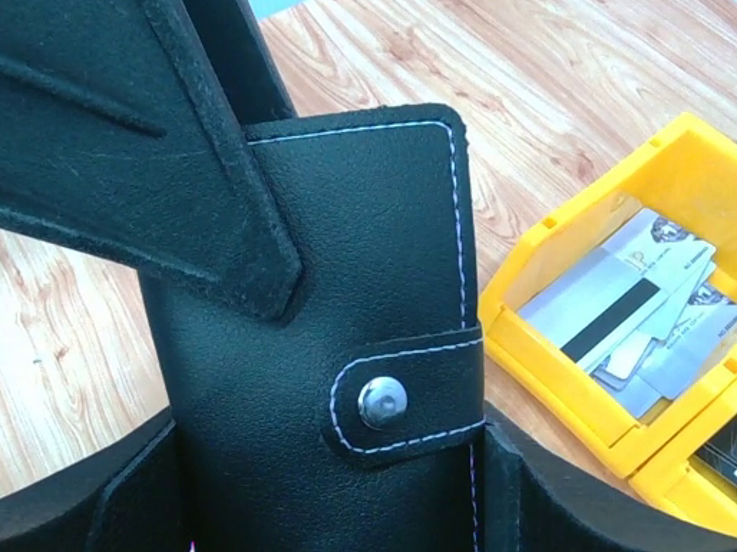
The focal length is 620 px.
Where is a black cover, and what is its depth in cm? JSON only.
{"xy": [337, 539], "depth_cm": 11.3}
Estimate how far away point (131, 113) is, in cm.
9.4
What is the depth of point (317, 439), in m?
0.111
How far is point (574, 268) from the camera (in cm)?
38.8
